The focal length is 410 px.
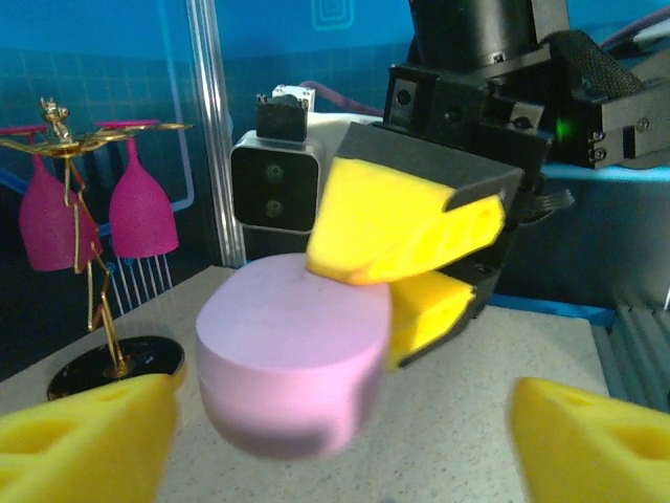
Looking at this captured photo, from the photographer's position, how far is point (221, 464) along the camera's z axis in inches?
15.17

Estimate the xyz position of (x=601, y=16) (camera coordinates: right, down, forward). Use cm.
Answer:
(35.0, -30.8, 53.0)

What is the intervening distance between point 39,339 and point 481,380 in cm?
59.3

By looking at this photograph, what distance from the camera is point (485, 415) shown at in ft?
1.414

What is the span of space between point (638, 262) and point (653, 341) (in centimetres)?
12.6

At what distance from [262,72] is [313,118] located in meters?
0.643

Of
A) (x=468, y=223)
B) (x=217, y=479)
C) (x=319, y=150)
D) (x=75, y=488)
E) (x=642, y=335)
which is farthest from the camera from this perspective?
(x=642, y=335)

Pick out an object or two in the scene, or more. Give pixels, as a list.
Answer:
- green light (568, 128)
- thin lilac cable (332, 94)

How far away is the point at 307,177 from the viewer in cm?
18.0

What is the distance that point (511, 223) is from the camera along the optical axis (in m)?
0.148

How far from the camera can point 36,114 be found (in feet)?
1.741

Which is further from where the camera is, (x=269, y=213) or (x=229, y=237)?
(x=229, y=237)

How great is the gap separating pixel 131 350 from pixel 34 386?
0.118 m

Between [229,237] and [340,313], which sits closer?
[340,313]

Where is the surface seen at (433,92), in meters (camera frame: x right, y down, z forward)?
(0.035, -0.056, 0.145)

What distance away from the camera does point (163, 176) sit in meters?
0.733

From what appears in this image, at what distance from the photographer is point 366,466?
37.7cm

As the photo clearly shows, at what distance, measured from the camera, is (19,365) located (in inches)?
21.34
